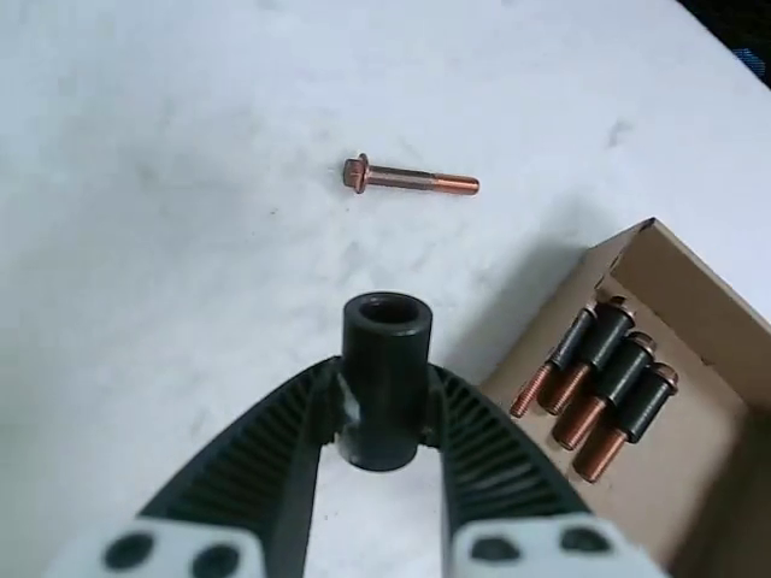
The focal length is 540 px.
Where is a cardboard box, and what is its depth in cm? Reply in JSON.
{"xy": [645, 253], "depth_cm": 27.6}
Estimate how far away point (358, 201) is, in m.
0.28
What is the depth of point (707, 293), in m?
0.27
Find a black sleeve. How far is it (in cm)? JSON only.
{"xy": [386, 331], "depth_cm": 11.4}
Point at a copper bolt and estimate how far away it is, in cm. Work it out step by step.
Location: (410, 181)
Opposite edges: (342, 173), (458, 175)
Apparent span = √((458 − 342)² + (175 − 173)²) = 116 px
Physical span ≈ 6.2 cm
Depth = focal length × physical span / apparent span = 540 × 6.2 / 116 = 28.9 cm
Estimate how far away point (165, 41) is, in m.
0.27
